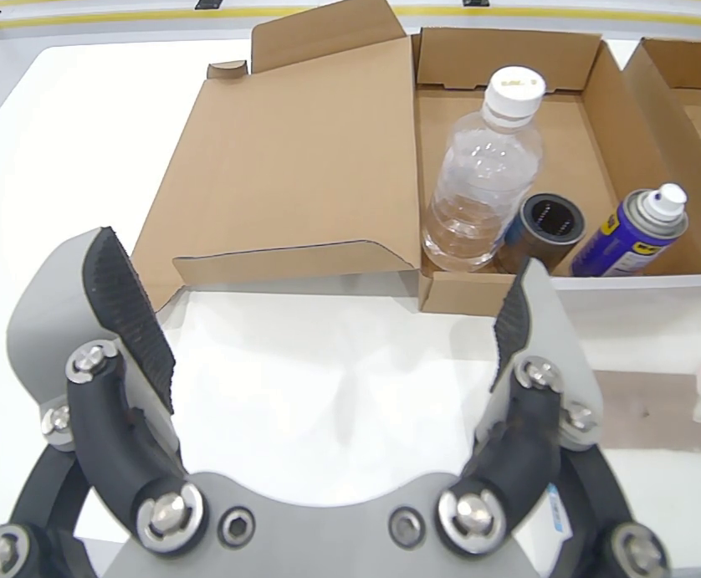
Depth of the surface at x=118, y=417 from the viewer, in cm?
7.7 centimetres
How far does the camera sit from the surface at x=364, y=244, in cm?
27.0 centimetres
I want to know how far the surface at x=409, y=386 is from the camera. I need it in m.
0.329 metres
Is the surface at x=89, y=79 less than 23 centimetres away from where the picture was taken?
no
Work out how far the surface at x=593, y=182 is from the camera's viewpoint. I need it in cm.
41.3 centimetres
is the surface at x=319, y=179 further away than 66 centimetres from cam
no
